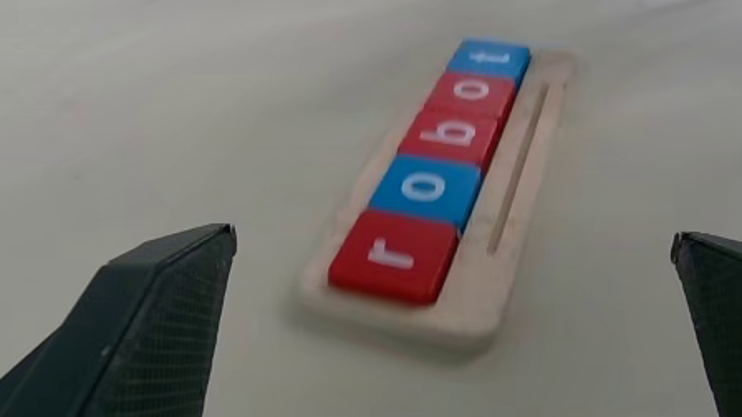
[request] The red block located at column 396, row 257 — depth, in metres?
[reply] ~0.180 metres
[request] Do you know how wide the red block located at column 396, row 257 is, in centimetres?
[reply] ~3.0 centimetres
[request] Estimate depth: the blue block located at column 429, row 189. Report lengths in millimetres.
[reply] ~204 millimetres
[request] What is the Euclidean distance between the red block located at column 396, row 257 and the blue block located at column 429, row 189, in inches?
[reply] ~1.3 inches
